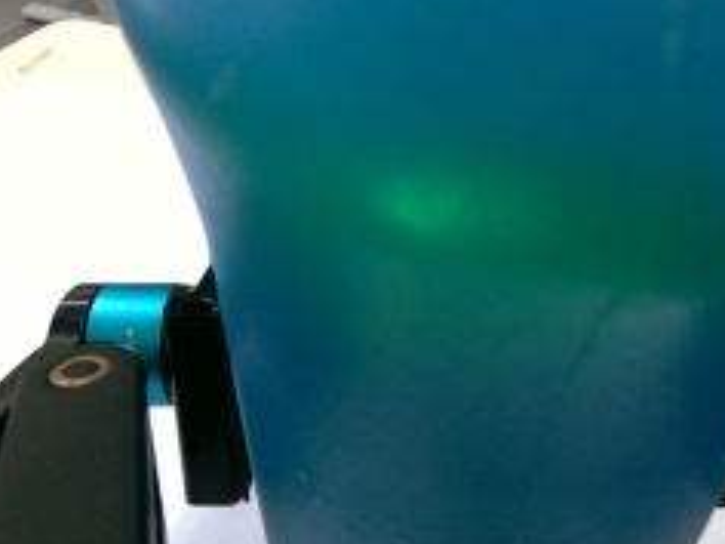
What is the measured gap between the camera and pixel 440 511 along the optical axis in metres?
0.074

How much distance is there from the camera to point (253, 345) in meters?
0.073

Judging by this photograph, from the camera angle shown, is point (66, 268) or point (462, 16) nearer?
point (462, 16)

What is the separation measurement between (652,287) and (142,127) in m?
0.400

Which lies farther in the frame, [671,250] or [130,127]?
[130,127]

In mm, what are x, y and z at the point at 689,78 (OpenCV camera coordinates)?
(25, -15, 49)

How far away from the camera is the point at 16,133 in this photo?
408 mm

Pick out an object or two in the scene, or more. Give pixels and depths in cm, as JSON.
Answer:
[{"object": "bottle", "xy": [557, 253], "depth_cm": 5.3}]

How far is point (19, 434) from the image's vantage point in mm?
63

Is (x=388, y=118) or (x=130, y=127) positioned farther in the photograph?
(x=130, y=127)

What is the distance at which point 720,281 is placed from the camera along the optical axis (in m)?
0.054

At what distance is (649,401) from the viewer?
62mm

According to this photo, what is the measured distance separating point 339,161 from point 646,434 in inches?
1.58

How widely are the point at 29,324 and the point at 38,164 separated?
12.9 centimetres

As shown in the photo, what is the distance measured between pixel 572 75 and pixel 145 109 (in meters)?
0.418

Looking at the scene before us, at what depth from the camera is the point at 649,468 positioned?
0.227 ft

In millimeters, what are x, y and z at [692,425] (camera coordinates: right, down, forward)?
(33, 15, 66)

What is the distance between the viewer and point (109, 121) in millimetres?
415
